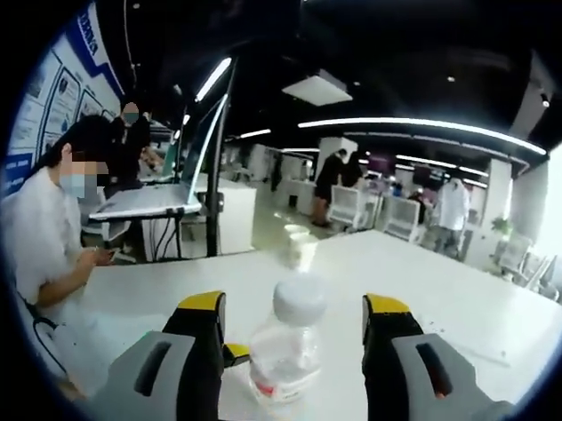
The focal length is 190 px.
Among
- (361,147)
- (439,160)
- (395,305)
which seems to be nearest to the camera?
(395,305)

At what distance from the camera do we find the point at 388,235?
2.799 feet

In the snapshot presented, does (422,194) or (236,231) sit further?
(422,194)

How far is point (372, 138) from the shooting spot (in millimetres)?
4648

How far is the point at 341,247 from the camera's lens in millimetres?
647

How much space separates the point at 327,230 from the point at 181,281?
3.071 metres

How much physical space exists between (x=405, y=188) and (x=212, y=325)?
11.726ft

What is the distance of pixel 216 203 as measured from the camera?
0.535 metres

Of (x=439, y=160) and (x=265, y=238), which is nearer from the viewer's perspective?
(x=265, y=238)

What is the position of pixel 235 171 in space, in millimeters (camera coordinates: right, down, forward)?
(-1168, -982, 4636)

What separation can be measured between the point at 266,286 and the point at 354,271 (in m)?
0.254

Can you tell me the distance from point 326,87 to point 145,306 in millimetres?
3275

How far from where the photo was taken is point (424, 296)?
0.340 metres

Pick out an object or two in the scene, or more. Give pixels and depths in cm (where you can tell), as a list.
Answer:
- paper cup (299,249): 44.8 cm
- seated person (50,236)

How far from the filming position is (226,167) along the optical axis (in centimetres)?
451.5

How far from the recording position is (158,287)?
298 millimetres

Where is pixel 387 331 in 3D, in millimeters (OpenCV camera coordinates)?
(45, 53, 60)

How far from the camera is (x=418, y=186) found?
100.07 inches
